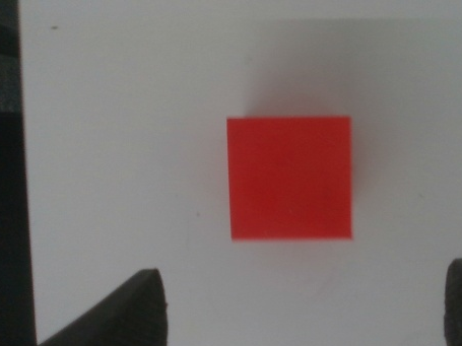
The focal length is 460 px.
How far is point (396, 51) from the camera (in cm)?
22.7
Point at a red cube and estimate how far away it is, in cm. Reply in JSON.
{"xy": [290, 178], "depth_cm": 17.7}
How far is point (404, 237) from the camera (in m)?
0.234
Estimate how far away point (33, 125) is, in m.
0.232
